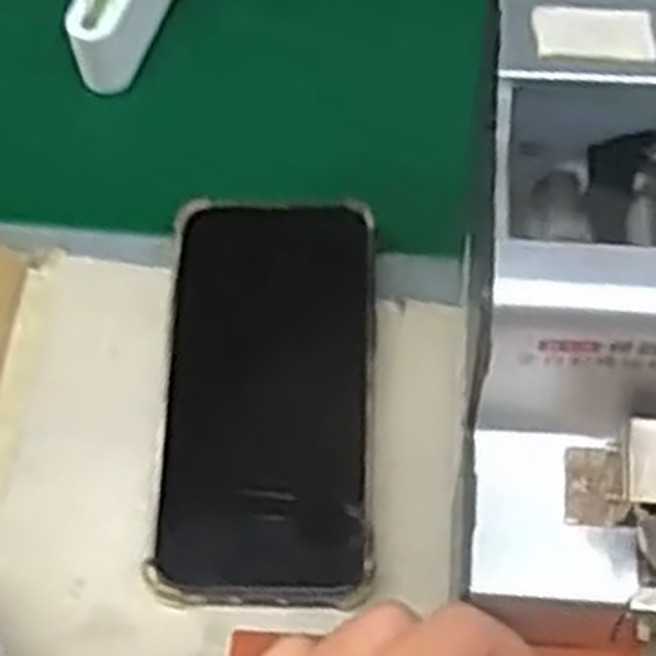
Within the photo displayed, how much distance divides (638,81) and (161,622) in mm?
241

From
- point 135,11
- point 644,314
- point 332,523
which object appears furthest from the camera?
point 135,11

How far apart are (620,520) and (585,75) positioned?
0.133 meters

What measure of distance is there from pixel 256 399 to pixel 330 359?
0.033 metres

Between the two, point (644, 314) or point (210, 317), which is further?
point (210, 317)

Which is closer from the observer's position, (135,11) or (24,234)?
(24,234)

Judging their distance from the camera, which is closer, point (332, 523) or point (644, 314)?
point (644, 314)

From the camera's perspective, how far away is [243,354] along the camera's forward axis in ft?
1.581

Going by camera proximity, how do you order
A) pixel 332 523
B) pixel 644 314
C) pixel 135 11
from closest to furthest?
1. pixel 644 314
2. pixel 332 523
3. pixel 135 11

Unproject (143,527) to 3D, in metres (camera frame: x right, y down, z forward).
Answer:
(-0.067, 0.072, 0.458)

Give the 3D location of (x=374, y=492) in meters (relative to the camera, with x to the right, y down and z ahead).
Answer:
(0.017, 0.061, 0.465)

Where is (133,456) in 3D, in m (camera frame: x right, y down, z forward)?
(-0.072, 0.048, 0.472)

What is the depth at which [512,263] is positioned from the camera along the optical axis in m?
0.348

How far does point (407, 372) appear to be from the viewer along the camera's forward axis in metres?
0.492

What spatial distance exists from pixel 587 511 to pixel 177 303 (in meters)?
0.189

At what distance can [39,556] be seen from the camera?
45.9 centimetres

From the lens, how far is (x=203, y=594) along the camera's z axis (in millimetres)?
446

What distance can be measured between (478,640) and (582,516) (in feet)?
0.161

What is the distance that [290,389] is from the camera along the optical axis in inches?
18.81

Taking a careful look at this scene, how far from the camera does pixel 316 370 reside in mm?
482

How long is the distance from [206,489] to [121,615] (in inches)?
2.11

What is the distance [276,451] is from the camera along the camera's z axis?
46.6 cm

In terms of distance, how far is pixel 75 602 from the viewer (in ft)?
1.472
